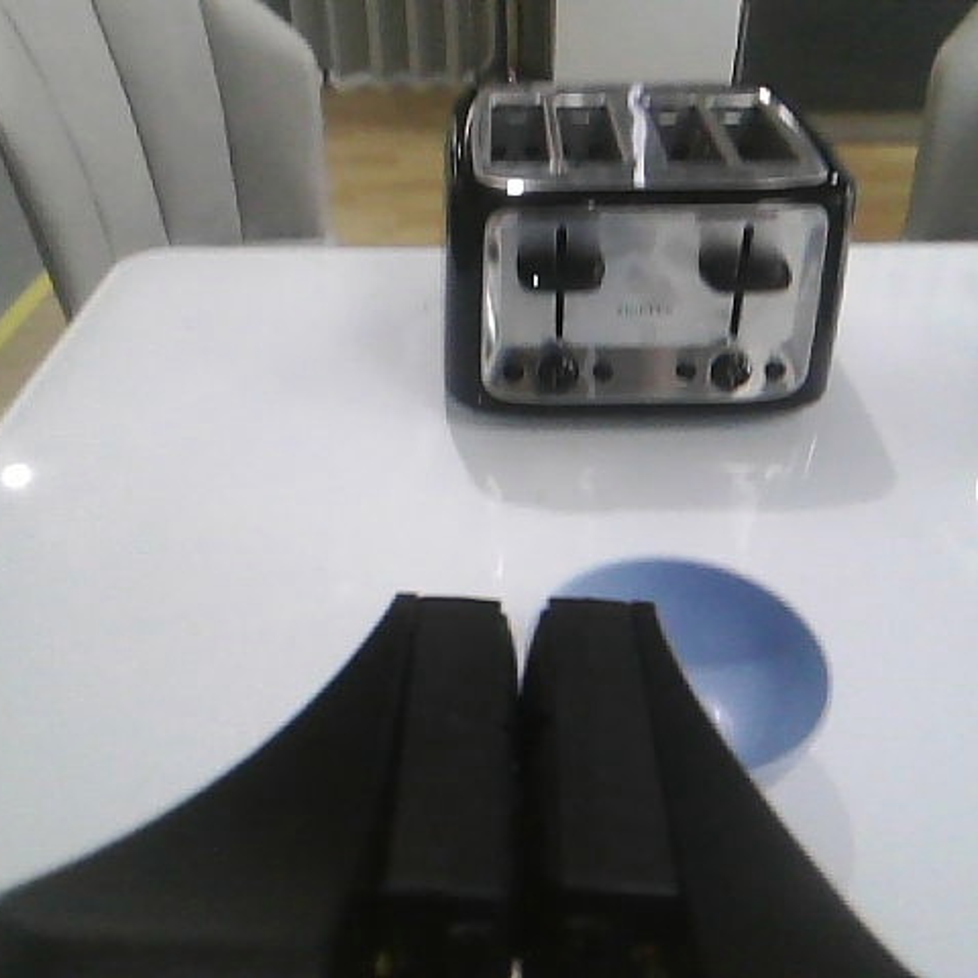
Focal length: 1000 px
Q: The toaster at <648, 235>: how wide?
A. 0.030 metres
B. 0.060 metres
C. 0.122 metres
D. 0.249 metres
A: D. 0.249 metres
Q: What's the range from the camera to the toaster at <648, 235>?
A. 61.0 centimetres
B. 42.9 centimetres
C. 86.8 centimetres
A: A. 61.0 centimetres
